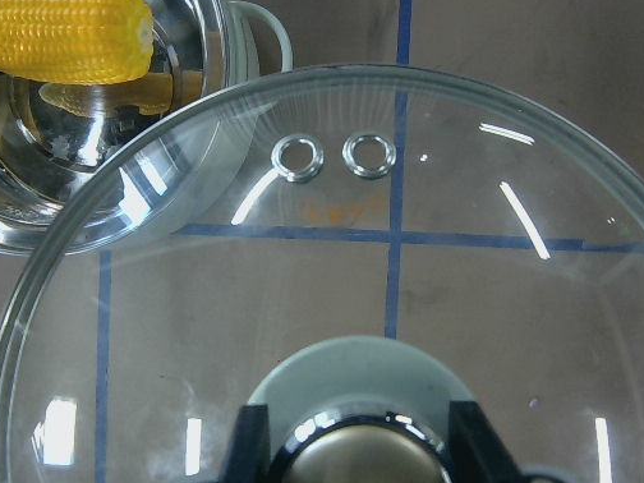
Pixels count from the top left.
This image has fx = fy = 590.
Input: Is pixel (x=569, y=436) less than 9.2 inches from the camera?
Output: no
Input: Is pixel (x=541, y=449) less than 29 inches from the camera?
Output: yes
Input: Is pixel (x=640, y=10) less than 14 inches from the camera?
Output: no
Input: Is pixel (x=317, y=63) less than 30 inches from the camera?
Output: yes
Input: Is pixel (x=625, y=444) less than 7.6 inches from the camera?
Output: no
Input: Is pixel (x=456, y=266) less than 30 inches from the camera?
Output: yes
